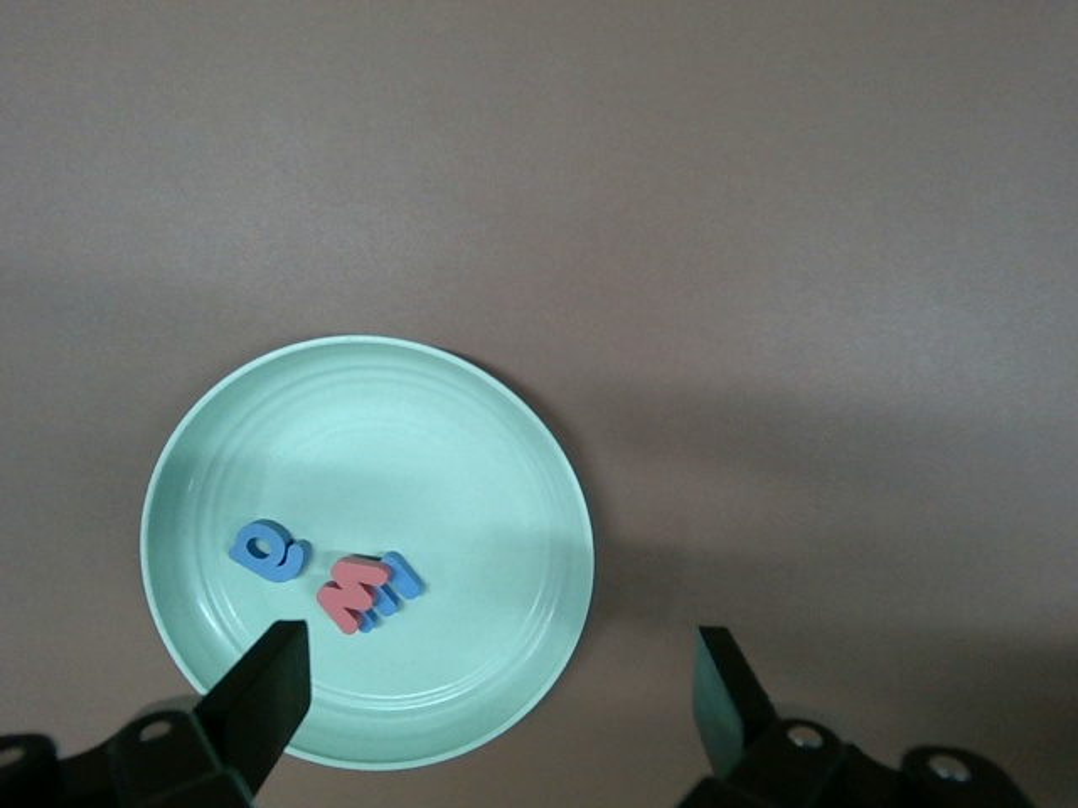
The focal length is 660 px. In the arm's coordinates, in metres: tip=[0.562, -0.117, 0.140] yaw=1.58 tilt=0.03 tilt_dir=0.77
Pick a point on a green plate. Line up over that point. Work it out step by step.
Green plate: pixel (507, 489)
Where the gripper would land: (517, 513)
Gap right in the image ~ -0.004 m
Gap up in the image ~ 0.012 m
Image right, in the arm's axes = (cos(yaw), sin(yaw)) = (cos(1.58), sin(1.58)) = (-0.009, 1.000)
Image up, in the arm's axes = (-sin(yaw), cos(yaw)) = (-1.000, -0.009)
Move = gap right * image right + gap up * image up = -0.004 * (-0.009, 1.000) + 0.012 * (-1.000, -0.009) = (-0.012, -0.004) m
Target = tip + move = (0.562, -0.117) + (-0.012, -0.004) = (0.550, -0.121) m
Length of the move = sqrt((-0.012)**2 + (-0.004)**2) = 0.013 m
Lined up before the move (within 0.02 m)? 0.013 < 0.02, so yes
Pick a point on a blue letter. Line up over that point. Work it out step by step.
Blue letter: pixel (398, 581)
Where the gripper would land: (517, 513)
Gap right in the image ~ -0.056 m
Gap up in the image ~ -0.030 m
Image right, in the arm's axes = (cos(yaw), sin(yaw)) = (cos(1.58), sin(1.58)) = (-0.009, 1.000)
Image up, in the arm's axes = (-sin(yaw), cos(yaw)) = (-1.000, -0.009)
Move = gap right * image right + gap up * image up = -0.056 * (-0.009, 1.000) + (-0.030) * (-1.000, -0.009) = (0.031, -0.056) m
Target = tip + move = (0.562, -0.117) + (0.031, -0.056) = (0.593, -0.173) m
Length of the move = sqrt(0.031**2 + (-0.056)**2) = 0.064 m
Lined up before the move (within 0.02 m)? 0.064 >= 0.02, so no
